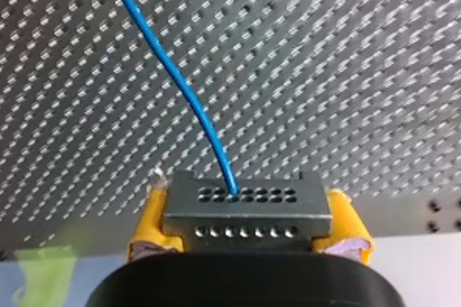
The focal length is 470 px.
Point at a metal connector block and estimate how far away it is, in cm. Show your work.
Location: (274, 217)
Endpoints: (164, 211), (329, 211)
Span in pixels = 329 - 164 = 165 px
Real span ≈ 4.0 cm
Depth = focal length × real span / span in pixels = 470 × 4.0 / 165 = 11.4 cm
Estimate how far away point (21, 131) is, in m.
0.465
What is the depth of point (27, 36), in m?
0.409
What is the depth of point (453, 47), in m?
0.402
